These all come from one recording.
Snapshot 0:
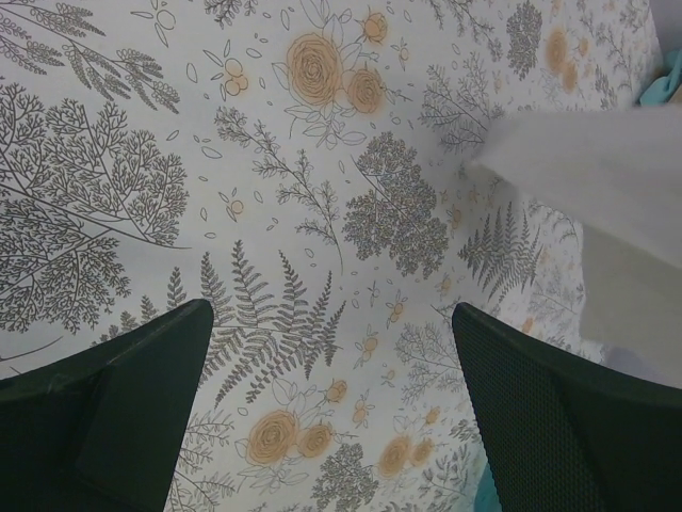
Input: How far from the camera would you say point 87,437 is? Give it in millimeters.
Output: 76
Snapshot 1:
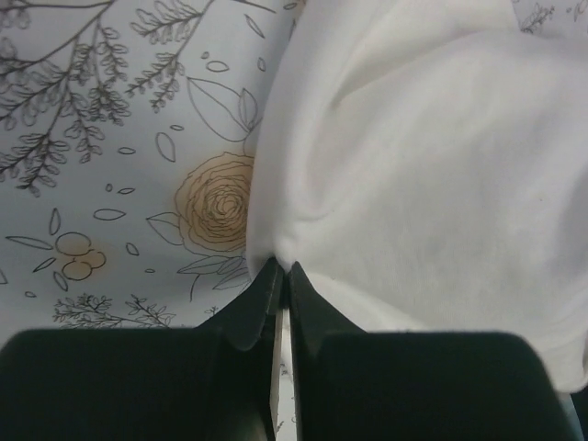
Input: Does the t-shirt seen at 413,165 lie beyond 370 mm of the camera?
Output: No
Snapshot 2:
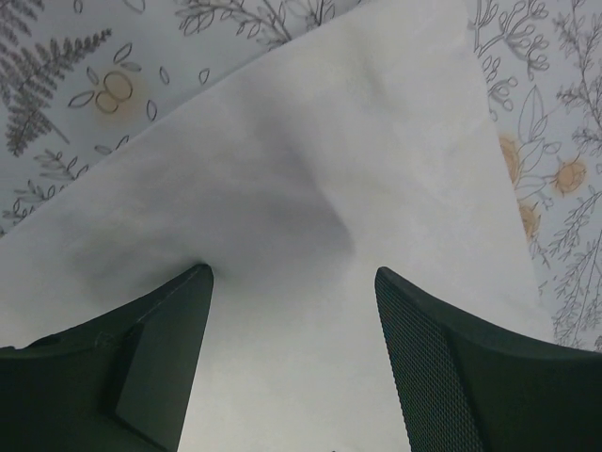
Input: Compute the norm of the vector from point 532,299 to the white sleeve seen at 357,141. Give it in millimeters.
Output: 161
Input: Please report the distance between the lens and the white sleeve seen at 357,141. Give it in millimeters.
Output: 150
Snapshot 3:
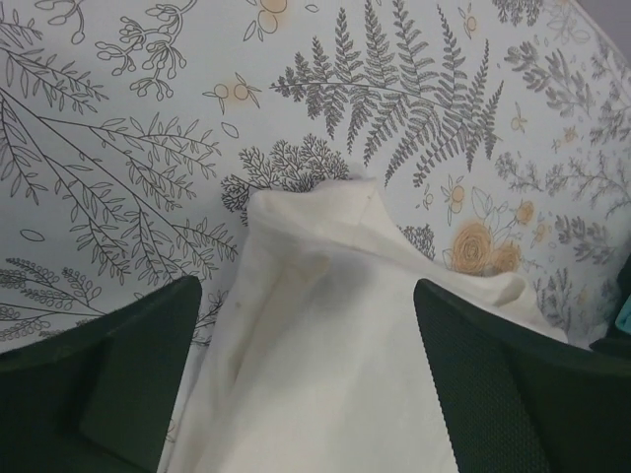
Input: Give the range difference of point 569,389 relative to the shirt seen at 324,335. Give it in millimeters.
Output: -121
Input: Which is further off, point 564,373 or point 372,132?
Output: point 372,132
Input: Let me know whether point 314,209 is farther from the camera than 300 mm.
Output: No
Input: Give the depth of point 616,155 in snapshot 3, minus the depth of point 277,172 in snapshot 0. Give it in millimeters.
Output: 78
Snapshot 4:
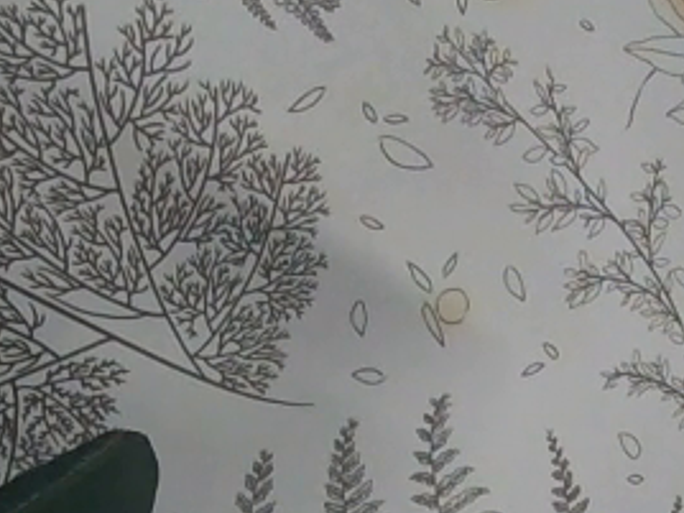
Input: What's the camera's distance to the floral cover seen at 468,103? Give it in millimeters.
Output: 189
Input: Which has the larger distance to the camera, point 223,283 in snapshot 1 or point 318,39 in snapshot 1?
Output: point 223,283 in snapshot 1
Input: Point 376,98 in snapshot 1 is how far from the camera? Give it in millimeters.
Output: 134
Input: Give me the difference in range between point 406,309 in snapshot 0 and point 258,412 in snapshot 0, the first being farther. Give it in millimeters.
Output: 71
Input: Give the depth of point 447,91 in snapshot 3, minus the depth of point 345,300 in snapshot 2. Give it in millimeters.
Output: 46
